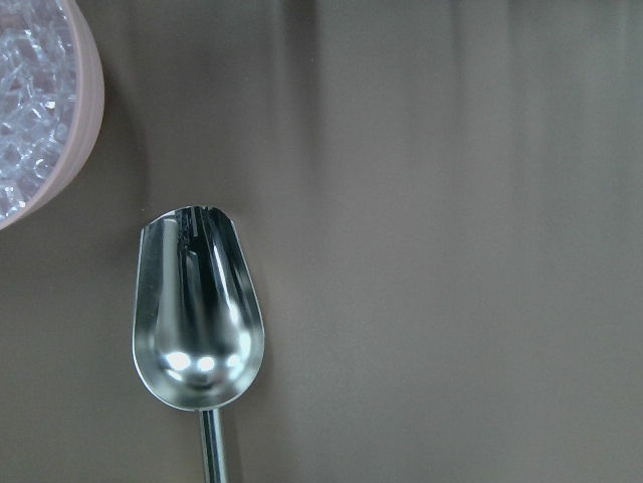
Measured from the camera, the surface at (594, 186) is 358 millimetres away.
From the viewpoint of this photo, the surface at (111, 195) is 361 millimetres away.
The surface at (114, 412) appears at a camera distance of 388 millimetres.
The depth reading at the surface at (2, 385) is 385 millimetres.
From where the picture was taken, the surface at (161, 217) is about 353 millimetres away.
